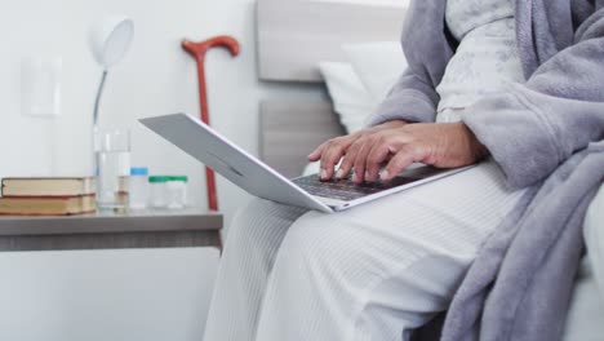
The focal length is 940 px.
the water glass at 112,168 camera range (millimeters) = 1683
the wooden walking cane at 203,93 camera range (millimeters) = 1905
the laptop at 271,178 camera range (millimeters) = 1036
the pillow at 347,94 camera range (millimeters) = 1917
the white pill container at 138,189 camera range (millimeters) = 1719
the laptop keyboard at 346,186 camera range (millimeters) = 1116
